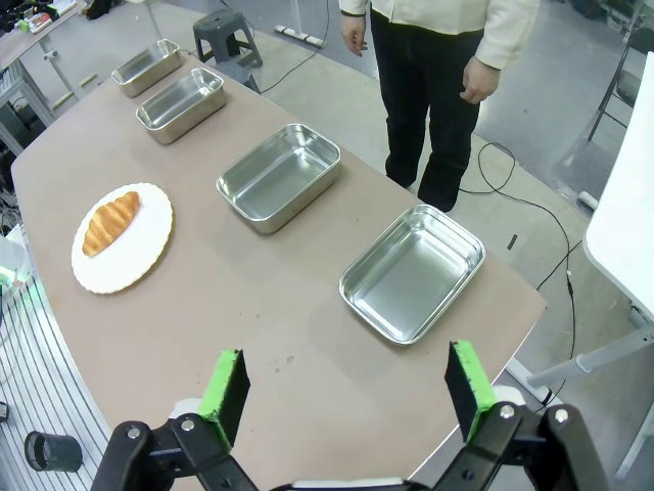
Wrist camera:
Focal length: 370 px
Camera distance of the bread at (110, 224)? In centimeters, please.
About 57.7 centimeters from the camera.
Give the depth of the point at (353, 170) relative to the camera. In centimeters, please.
About 62.2 centimeters.
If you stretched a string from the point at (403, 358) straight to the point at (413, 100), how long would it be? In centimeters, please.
About 93.5 centimeters apart.
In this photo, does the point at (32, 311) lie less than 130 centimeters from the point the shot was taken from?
yes
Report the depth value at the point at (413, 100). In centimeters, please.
Roughly 112.5 centimeters.
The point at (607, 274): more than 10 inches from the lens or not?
yes
